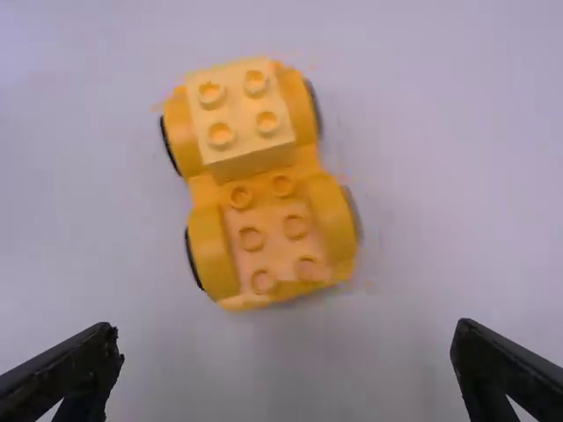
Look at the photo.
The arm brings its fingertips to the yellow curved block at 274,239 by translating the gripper 0.4 cm left, 1.0 cm up and 3.9 cm forward.
